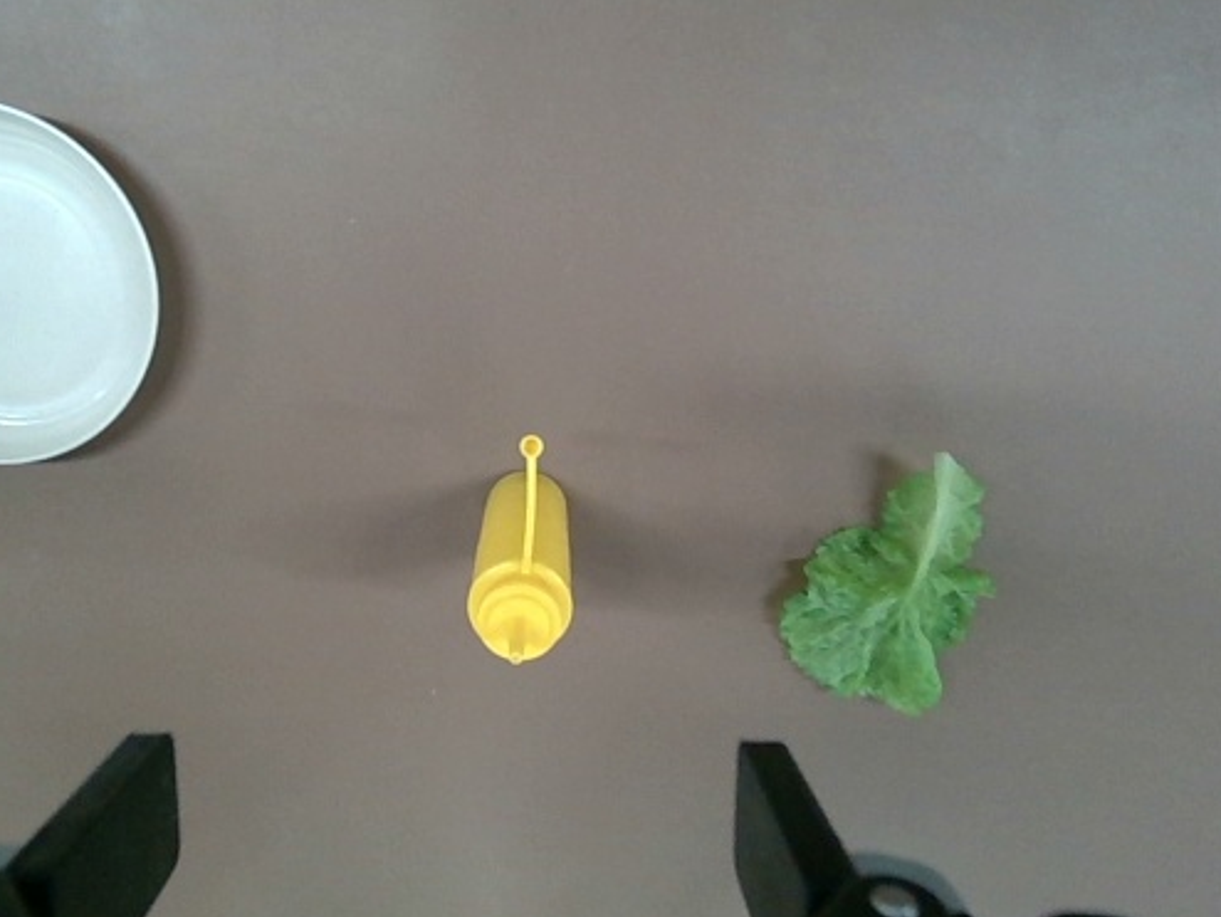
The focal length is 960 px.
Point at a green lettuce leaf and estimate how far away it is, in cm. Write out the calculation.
Location: (893, 594)
Opposite edges: (826, 539), (971, 614)
Span in pixels = √((971 - 826)² + (614 - 539)²) = 163 px
Real span ≈ 10.0 cm
Distance from the camera = focal length · real span / span in pixels = 960 · 10.0 / 163 = 58.9 cm
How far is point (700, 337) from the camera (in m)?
0.545
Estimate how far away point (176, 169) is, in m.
0.525
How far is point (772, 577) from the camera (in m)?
0.582
